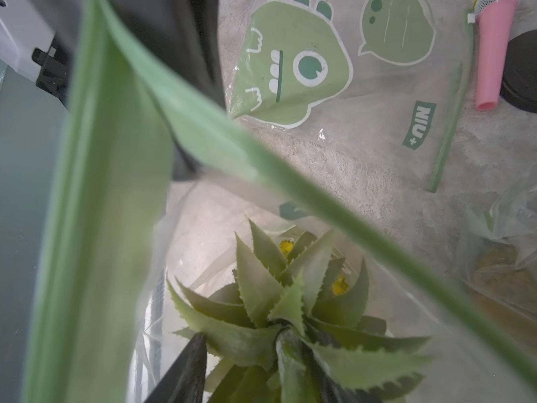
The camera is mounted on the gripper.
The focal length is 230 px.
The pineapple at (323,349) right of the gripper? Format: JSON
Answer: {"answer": true}
